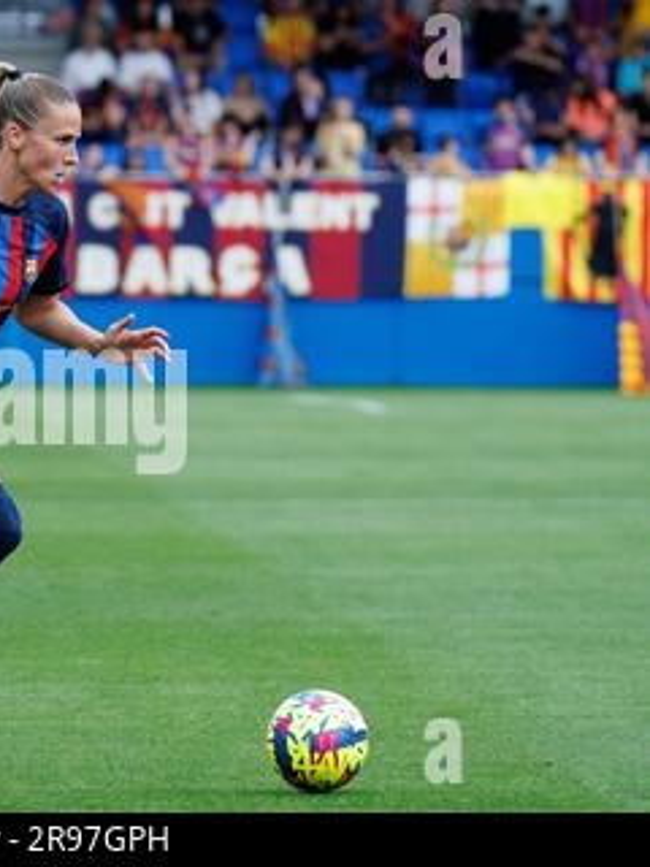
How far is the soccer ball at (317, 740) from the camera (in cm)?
734.0
